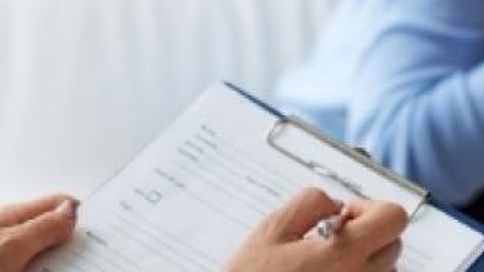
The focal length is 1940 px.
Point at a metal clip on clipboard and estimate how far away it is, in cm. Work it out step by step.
Pixel: (348, 154)
Opposite edges: (271, 128), (426, 200)
Size in the image = sqrt((426 - 271)^2 + (200 - 128)^2) = 171 px
True size ≈ 11.0 cm
Distance from the camera = focal length * true size / size in the image = 1940 * 11.0 / 171 = 124.8 cm
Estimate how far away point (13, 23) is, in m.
1.697
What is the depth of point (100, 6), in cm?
170.9
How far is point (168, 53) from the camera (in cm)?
170.7
